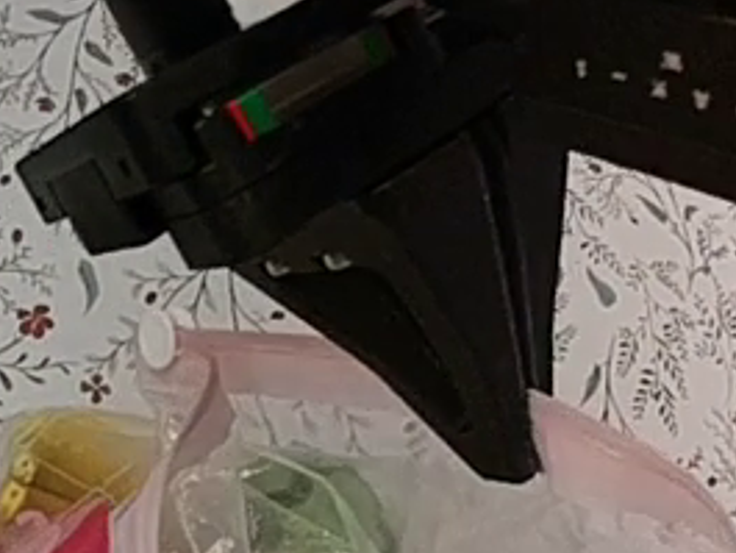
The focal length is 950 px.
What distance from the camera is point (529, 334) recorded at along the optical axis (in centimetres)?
16.9

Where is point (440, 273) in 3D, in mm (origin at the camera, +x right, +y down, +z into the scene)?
(11, 0, 151)

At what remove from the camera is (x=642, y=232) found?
27.86 inches

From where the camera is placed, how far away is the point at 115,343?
462 mm

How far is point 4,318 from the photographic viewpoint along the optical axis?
442mm

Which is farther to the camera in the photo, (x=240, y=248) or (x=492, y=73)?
(x=492, y=73)

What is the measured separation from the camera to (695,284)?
27.79 inches

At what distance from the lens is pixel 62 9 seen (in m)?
0.567

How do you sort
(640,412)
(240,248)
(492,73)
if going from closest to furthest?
(240,248)
(492,73)
(640,412)

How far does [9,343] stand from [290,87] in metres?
0.354

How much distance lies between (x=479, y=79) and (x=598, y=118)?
44 millimetres

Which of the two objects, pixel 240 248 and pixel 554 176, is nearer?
pixel 240 248

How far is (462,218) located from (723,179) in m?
0.058

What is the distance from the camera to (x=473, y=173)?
0.148 m

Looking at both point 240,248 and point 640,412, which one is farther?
point 640,412

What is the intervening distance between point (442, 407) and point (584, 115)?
0.089 m

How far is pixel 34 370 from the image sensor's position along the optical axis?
434 millimetres

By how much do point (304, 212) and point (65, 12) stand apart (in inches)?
19.63

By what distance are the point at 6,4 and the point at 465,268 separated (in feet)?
1.620

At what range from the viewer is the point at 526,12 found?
0.106m

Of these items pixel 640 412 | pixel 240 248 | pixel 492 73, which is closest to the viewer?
pixel 240 248

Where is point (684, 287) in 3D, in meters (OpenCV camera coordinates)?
(0.242, 0.009, 0.696)

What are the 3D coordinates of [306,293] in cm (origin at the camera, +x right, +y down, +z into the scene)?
(-1.2, 0.3, 18.3)
